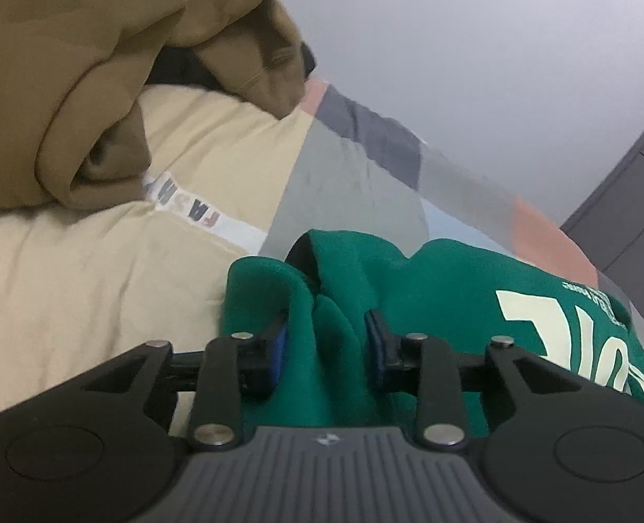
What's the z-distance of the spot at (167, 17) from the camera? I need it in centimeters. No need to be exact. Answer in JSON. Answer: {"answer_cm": 26}
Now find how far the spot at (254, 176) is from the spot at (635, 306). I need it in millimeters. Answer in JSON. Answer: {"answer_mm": 1590}
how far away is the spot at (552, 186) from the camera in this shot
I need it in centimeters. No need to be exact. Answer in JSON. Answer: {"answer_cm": 159}
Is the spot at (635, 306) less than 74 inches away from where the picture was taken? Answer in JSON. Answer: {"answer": true}
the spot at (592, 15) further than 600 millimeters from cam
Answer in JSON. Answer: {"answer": true}
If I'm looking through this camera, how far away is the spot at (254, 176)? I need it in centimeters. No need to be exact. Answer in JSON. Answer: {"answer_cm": 34}
